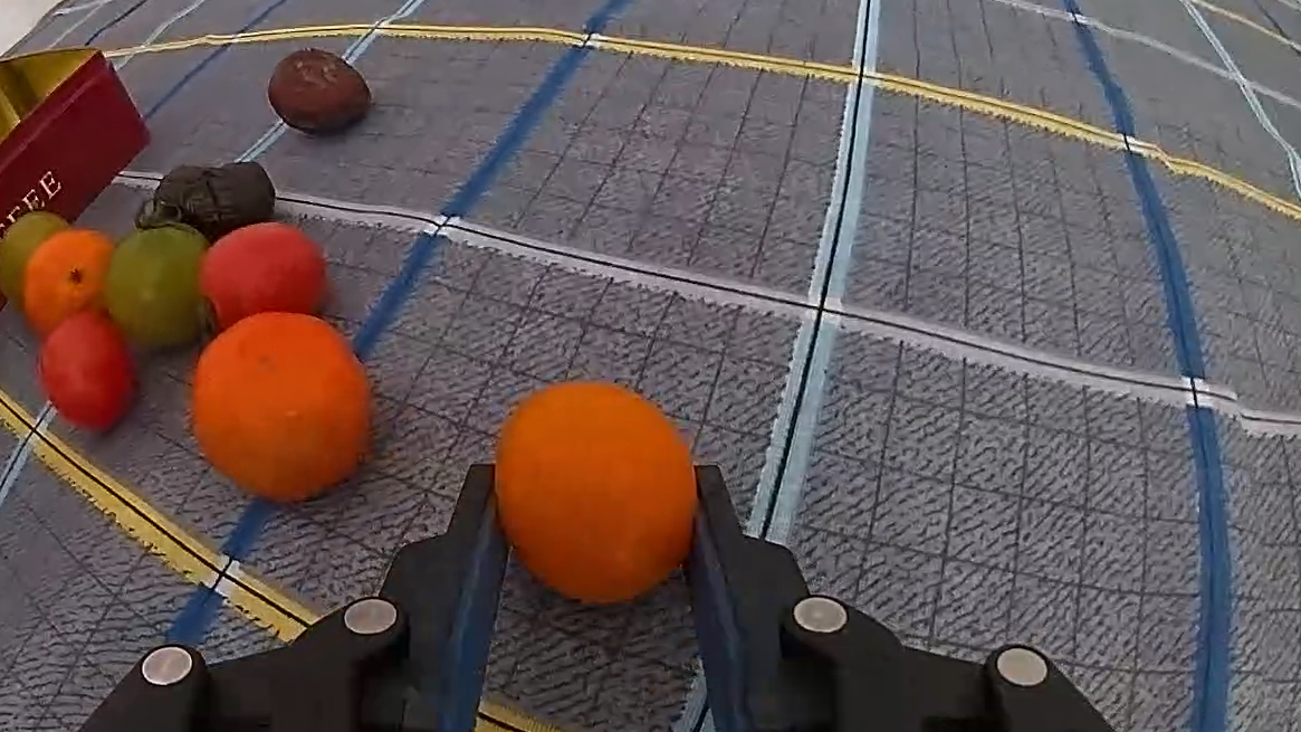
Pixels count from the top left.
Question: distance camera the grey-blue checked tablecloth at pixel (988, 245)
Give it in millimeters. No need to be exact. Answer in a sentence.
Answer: Judging by eye, the grey-blue checked tablecloth is 164 mm from the camera.

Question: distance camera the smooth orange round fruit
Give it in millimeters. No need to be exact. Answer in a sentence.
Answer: Judging by eye, the smooth orange round fruit is 96 mm from the camera.

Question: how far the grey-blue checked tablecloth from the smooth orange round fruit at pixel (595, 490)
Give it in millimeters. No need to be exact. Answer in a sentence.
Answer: The direct distance between the grey-blue checked tablecloth and the smooth orange round fruit works out to 134 mm.

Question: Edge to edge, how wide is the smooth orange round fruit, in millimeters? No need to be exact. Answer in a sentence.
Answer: The smooth orange round fruit is roughly 31 mm across.

